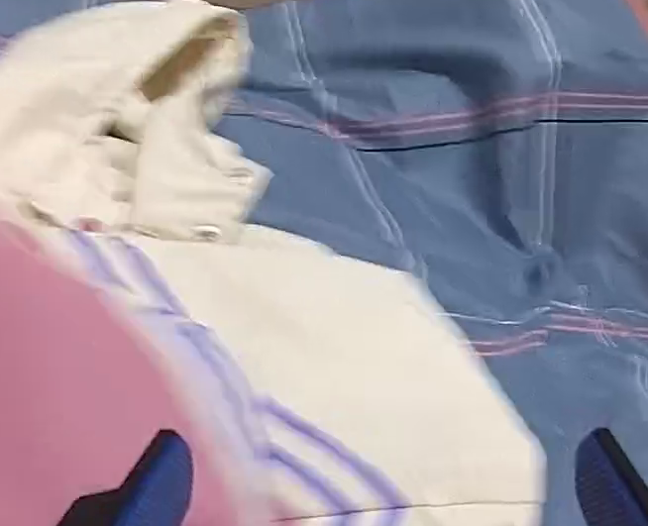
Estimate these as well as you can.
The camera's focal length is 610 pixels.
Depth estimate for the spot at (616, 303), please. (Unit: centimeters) 72.1cm.
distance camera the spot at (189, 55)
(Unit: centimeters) 48.1cm.
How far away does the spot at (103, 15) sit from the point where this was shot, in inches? 18.1in.
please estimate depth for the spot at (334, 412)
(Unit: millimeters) 279mm.
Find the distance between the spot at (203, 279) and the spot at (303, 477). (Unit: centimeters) 12.2cm.
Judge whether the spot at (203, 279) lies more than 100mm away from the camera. Yes.
